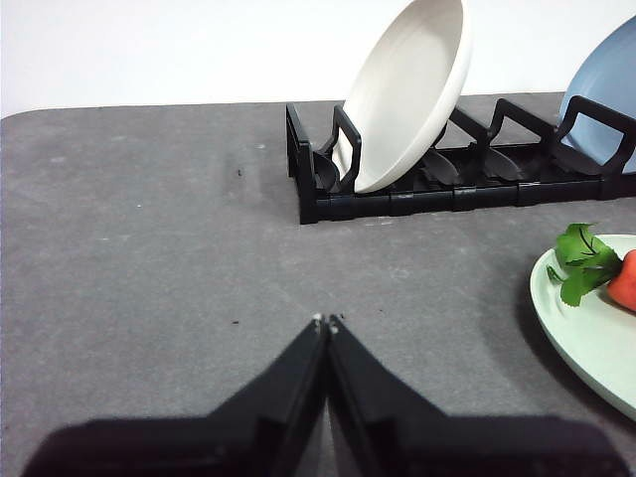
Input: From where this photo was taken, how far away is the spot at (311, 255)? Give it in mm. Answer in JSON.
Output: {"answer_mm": 375}
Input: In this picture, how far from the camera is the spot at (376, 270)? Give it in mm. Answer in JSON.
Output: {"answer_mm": 358}
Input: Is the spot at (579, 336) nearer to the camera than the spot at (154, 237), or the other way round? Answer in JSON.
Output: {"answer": "spot at (579, 336)"}
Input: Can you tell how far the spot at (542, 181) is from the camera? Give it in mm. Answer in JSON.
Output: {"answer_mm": 453}
